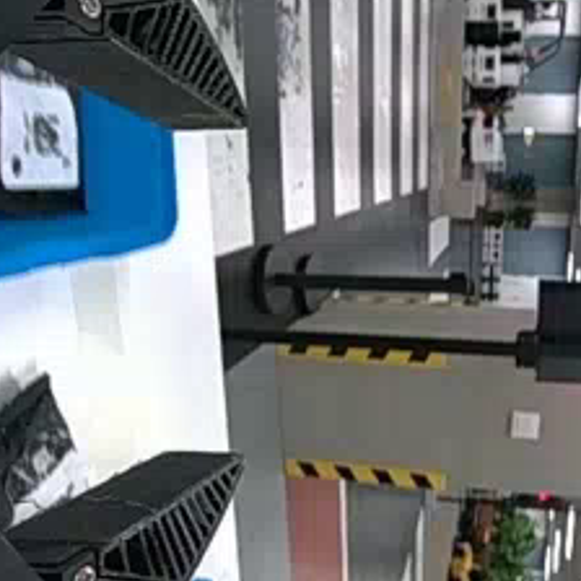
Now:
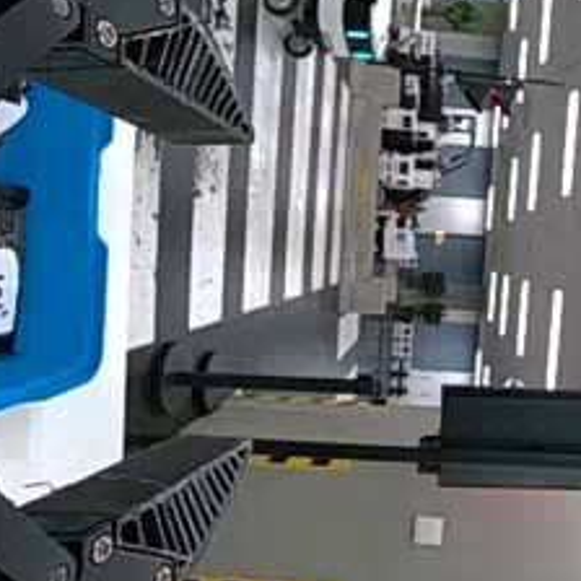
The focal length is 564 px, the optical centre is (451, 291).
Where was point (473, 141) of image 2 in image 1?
[563, 29]
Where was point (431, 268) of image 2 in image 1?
[520, 171]
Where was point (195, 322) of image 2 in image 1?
[291, 226]
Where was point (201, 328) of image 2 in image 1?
[296, 231]
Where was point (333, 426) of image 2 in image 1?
[429, 324]
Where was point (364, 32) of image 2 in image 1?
out of view
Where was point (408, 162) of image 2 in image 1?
[494, 56]
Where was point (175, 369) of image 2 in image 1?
[275, 271]
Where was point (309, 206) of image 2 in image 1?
[395, 106]
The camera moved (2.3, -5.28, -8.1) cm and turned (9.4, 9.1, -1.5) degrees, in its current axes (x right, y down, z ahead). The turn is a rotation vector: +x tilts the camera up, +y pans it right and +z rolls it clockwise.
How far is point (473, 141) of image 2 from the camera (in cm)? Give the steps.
In image 1: (563, 29)
Lens distortion: small
Corrected for the turn = (563, 29) rotated by (-9.4, -9.1, 1.5) degrees = (473, 140)
Parallax in y = 140 - 141 = -1 px, too small to triangulate
Estimated depth ~ 1209.0 cm
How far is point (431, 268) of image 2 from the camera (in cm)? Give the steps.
In image 1: (520, 171)
Lens distortion: small
Corrected for the turn = (520, 171) rotated by (-9.4, -9.1, 1.5) degrees = (431, 267)
Parallax in y = 267 - 268 = -1 px, too small to triangulate
Estimated depth ~ 1267.4 cm
